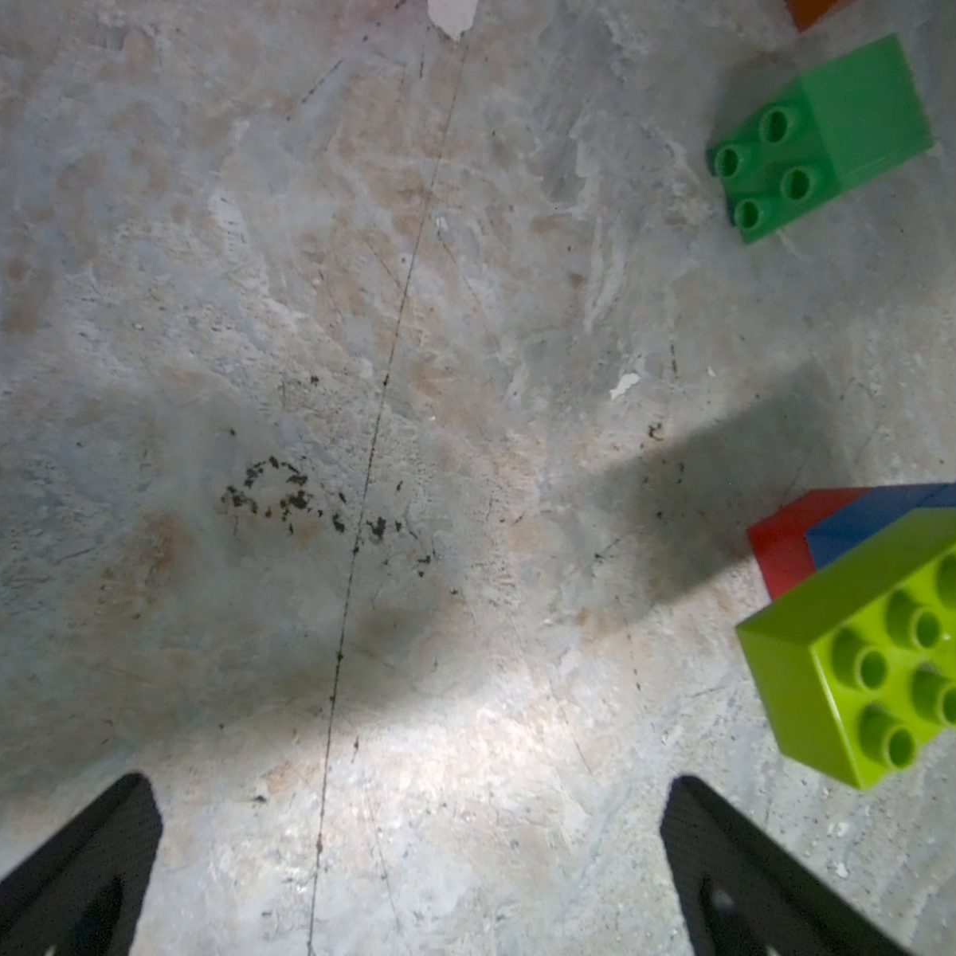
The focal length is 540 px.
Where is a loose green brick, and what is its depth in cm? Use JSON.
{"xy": [823, 137], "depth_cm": 14.8}
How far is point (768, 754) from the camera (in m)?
0.172
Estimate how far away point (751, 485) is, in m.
0.175
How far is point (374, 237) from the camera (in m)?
0.145
